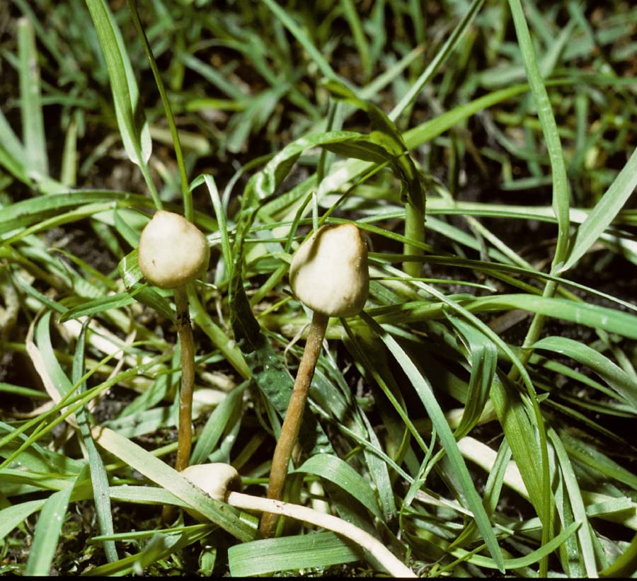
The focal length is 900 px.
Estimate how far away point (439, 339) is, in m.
0.24
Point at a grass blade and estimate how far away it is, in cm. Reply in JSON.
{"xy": [32, 100], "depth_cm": 32.2}
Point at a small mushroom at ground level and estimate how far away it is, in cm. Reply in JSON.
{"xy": [226, 492], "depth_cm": 21.6}
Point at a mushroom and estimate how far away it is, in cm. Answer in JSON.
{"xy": [328, 298], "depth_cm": 18.2}
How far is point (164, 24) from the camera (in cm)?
34.8
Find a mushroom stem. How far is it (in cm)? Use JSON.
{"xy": [185, 389], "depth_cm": 21.6}
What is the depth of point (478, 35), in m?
0.36
